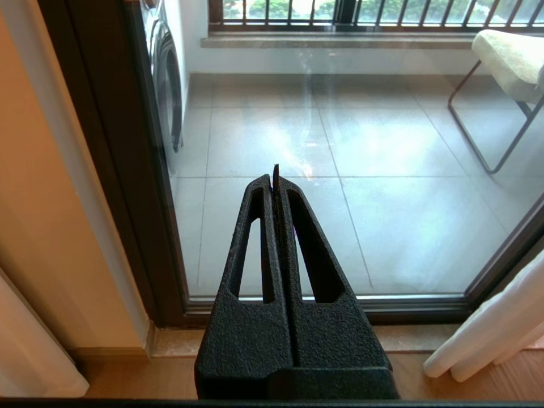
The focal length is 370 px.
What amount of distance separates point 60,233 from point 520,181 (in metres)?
0.972

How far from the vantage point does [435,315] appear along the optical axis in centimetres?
118.4

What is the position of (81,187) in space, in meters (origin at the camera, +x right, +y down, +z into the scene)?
(-0.315, -0.026, 0.584)

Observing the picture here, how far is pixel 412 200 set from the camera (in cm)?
91.3

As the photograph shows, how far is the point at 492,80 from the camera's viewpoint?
70.4 cm

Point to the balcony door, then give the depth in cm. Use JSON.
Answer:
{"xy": [387, 198], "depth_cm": 91.0}

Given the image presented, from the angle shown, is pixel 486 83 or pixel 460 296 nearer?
pixel 486 83

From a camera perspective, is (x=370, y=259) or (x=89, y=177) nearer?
(x=89, y=177)

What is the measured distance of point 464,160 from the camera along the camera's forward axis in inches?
32.62

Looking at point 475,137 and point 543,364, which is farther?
point 543,364

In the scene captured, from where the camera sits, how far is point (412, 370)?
1101 mm

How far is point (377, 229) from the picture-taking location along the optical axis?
0.985m

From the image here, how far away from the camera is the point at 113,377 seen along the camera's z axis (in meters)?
1.021

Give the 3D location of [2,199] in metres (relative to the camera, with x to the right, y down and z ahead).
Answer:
(-0.434, -0.008, 0.556)

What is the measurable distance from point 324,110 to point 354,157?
13.9cm

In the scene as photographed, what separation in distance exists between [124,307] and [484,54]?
2.897ft

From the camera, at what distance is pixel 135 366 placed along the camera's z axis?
1.046 meters

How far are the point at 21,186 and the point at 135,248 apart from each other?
31.6 centimetres
